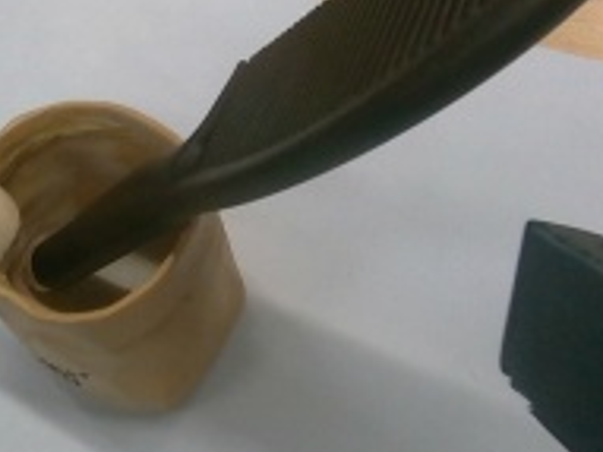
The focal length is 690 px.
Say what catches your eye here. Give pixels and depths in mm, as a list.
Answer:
- cup (121, 317): 164 mm

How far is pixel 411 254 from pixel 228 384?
7.7cm

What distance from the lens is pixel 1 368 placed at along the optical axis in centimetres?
23.7

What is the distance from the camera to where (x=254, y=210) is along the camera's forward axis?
26.4 centimetres

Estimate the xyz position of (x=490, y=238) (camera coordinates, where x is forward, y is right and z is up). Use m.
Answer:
(0.251, 0.062, -0.004)

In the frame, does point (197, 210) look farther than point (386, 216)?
No

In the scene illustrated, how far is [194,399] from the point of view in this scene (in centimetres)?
22.7

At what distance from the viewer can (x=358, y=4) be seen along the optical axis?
0.124 meters

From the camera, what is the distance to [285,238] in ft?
0.843

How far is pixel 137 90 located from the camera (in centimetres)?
30.4

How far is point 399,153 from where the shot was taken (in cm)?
27.2

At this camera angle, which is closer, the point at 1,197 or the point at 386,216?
the point at 1,197

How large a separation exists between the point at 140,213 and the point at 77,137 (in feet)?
0.181

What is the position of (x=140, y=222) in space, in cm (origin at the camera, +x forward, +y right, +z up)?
(16.8, -4.0, 0.1)

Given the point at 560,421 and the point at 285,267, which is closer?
the point at 560,421

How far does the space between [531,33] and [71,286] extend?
0.161 meters

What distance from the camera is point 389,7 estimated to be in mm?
112

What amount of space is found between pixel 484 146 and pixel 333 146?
0.176 meters
